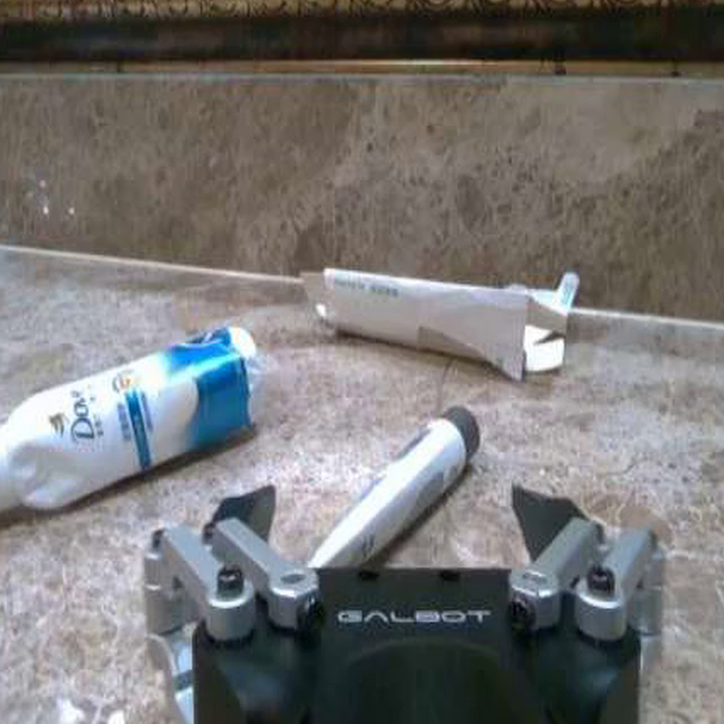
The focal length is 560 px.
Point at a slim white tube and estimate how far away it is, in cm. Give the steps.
Pixel: (405, 492)
Endpoints: (378, 477), (421, 518)
Size in the image = sqrt((421 - 378)^2 + (518 - 477)^2) = 59 px
Physical size ≈ 2.4 cm
Depth = focal length * physical size / size in the image = 560 * 2.4 / 59 = 22.8 cm
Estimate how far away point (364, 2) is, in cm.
37.7
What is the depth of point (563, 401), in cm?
31.0
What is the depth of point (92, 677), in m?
0.183
